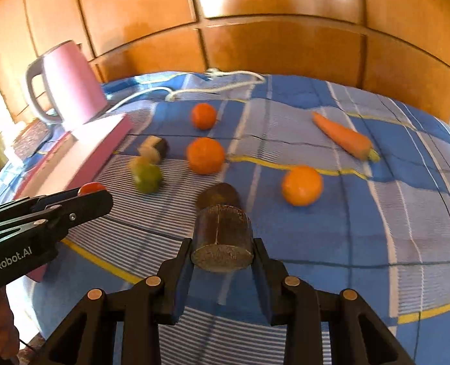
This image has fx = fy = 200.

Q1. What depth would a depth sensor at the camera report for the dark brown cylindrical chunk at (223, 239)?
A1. I'd say 9.7 centimeters.

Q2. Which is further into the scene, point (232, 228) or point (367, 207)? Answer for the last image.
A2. Point (367, 207) is farther.

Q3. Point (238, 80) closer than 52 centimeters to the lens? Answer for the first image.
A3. Yes.

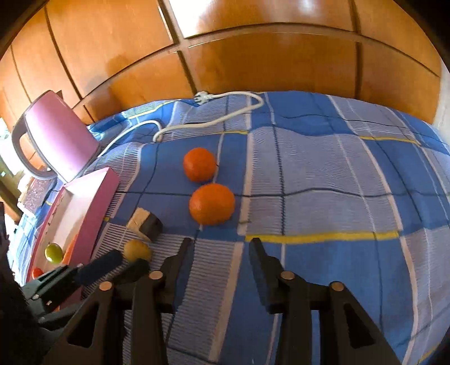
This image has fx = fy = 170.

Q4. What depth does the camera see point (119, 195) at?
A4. About 22.3 centimeters from the camera.

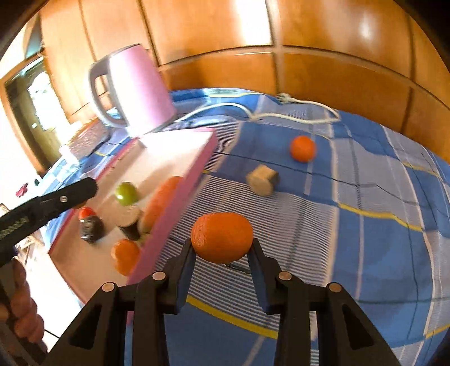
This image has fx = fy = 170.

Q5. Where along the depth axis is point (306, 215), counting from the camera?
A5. Roughly 17.5 centimeters.

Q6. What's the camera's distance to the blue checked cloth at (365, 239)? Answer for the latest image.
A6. It's about 13.7 centimeters away.

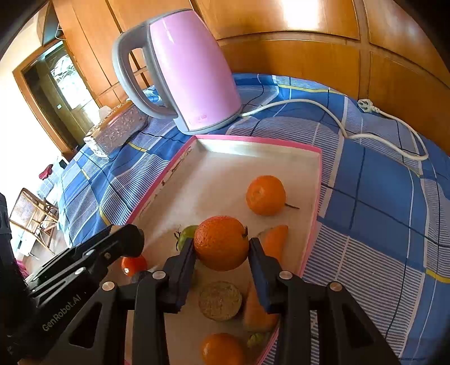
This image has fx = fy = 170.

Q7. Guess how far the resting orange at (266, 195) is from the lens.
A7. 15.5 centimeters from the camera.

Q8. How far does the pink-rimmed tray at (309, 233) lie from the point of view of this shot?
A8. Its depth is about 12.5 centimeters.

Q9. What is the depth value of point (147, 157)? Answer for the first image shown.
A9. 23.0 centimeters or so.

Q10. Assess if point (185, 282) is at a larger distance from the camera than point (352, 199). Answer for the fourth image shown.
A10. No.

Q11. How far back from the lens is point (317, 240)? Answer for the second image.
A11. Point (317, 240) sits about 12.6 centimeters away.

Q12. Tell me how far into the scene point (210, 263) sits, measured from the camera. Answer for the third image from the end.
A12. 13.9 centimeters or so.

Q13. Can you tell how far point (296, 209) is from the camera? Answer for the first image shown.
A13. The camera is 16.9 centimeters from point (296, 209).

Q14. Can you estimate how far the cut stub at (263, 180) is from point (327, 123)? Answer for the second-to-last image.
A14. That's roughly 22.9 centimeters.

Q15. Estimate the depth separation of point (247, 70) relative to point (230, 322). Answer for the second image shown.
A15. Depth difference is 18.8 centimeters.

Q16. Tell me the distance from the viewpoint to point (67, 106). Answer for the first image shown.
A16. It's 33.8 centimeters away.

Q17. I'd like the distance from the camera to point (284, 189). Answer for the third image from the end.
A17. Looks like 16.6 centimeters.

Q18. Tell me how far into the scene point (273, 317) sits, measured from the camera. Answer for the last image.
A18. Its depth is about 9.6 centimeters.

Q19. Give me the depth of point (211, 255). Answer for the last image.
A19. Roughly 10.4 centimeters from the viewpoint.

